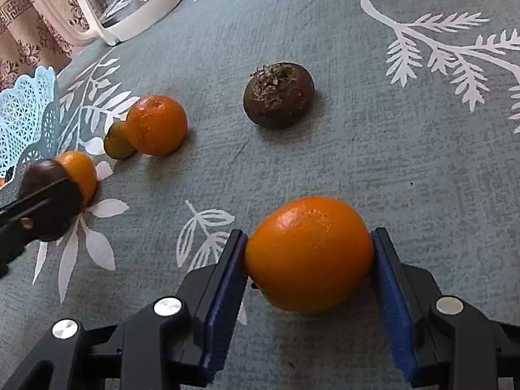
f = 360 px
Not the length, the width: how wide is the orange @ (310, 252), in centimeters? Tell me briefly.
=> Just about 3.8 centimetres.
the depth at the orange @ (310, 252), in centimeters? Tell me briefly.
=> Estimated at 10.0 centimetres.
